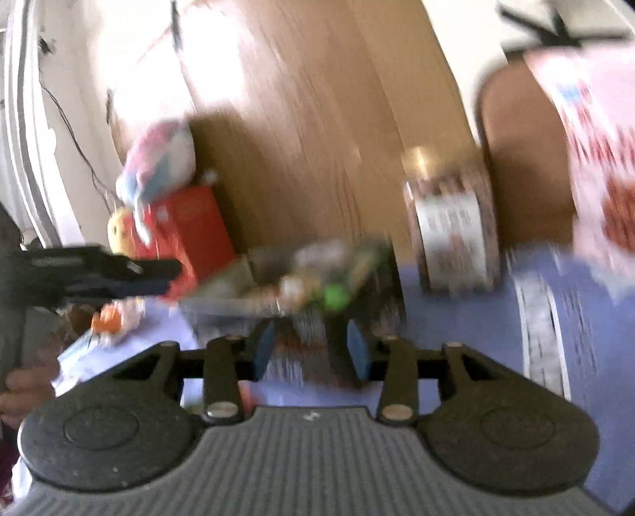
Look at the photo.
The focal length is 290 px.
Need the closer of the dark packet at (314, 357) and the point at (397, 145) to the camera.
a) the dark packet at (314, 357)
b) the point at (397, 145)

a) the dark packet at (314, 357)

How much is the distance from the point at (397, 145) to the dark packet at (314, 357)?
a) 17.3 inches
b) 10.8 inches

b) 10.8 inches

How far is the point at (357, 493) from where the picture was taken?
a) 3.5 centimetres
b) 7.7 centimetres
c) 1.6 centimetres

a) 3.5 centimetres

